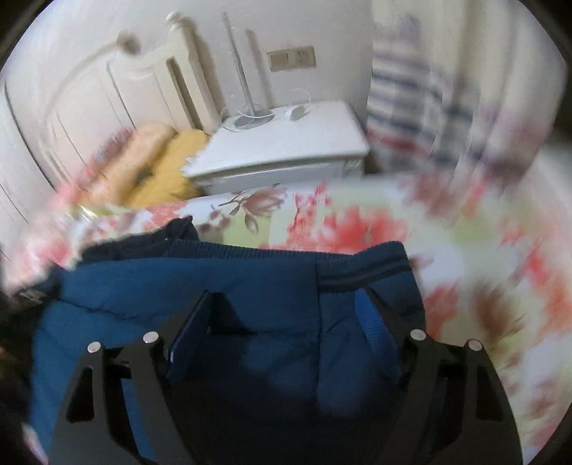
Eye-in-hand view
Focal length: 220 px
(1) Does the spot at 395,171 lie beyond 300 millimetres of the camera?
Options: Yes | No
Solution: Yes
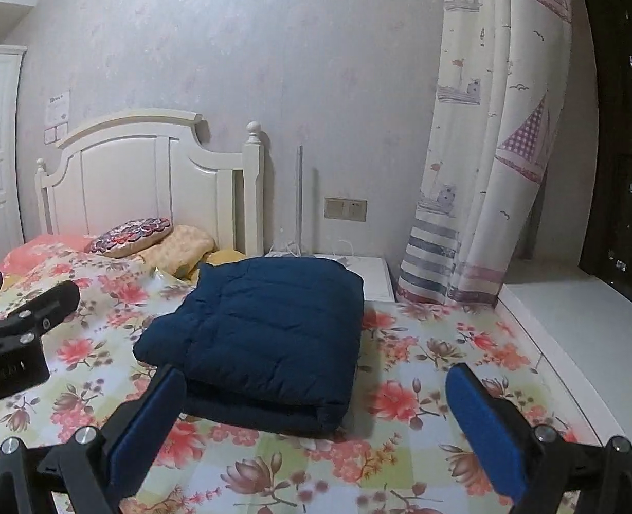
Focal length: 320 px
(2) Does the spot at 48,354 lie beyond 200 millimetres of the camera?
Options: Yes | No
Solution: Yes
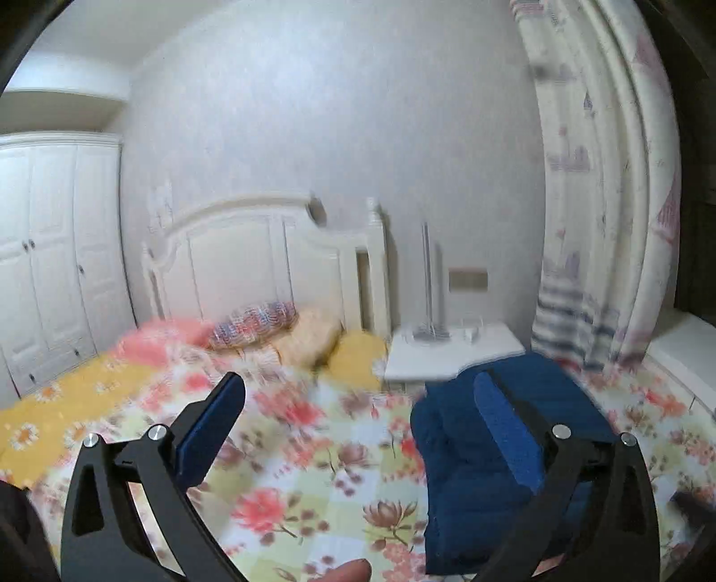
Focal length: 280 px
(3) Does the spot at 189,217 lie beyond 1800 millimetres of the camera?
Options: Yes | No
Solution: No
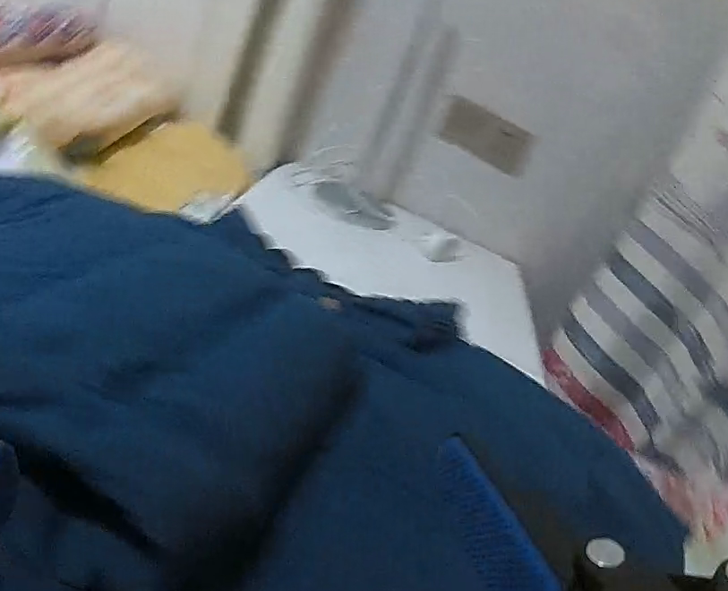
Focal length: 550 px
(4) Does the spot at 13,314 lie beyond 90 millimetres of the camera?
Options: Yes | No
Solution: Yes
